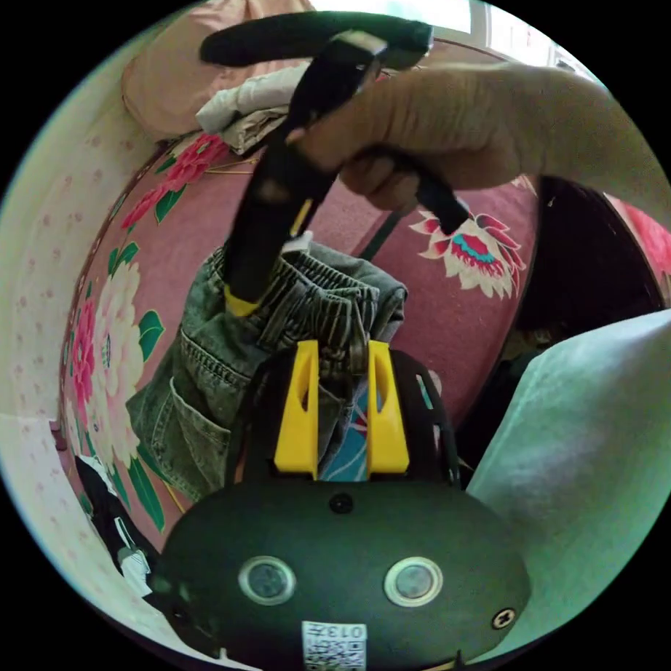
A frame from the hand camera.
pixel (x=340, y=212)/pixel (x=439, y=356) closer to camera ... Pixel (x=439, y=356)
the pink flowered bedspread at (x=456, y=311) camera distance ... 28.2 cm
camera depth of pixel (x=189, y=200) ... 52.5 cm
pixel (x=414, y=261) depth ... 30.7 cm
deeper of pixel (x=493, y=308) and pixel (x=223, y=222) ... Pixel (x=223, y=222)
true distance the pink flowered bedspread at (x=456, y=311) to pixel (x=507, y=319) ... 9.8 cm
sensor-to-pixel (x=507, y=319) distance ... 26.5 cm
